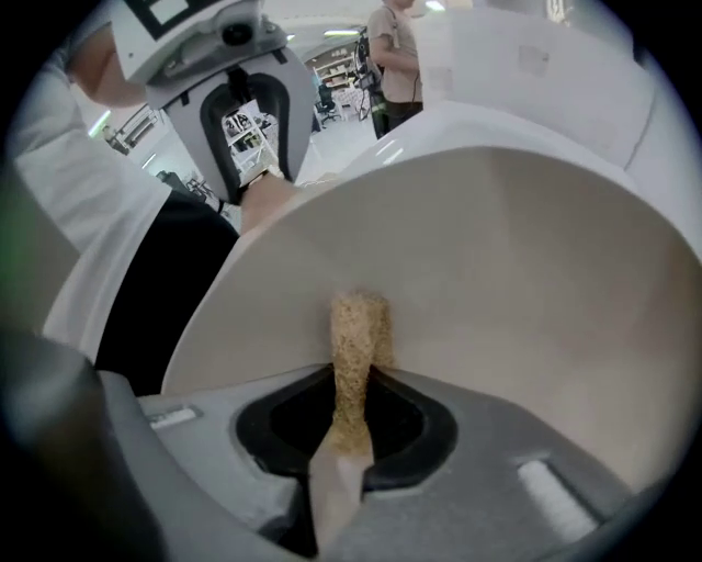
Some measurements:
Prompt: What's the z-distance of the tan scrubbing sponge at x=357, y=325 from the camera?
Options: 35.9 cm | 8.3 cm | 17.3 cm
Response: 8.3 cm

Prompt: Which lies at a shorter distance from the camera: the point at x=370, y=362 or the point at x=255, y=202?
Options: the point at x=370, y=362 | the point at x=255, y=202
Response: the point at x=370, y=362

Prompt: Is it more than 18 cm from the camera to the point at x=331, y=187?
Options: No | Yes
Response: No

